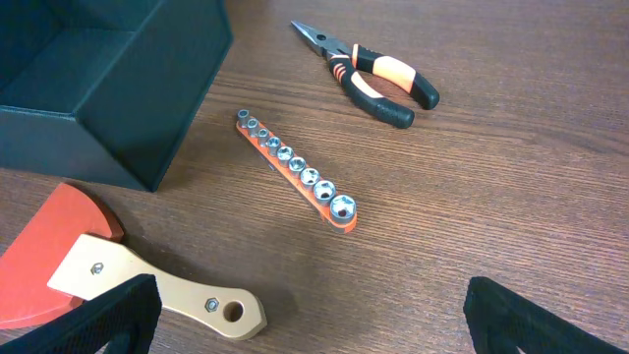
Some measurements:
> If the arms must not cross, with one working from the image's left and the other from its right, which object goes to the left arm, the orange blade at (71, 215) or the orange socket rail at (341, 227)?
The orange blade
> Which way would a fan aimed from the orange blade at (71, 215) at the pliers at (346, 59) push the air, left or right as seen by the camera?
Right
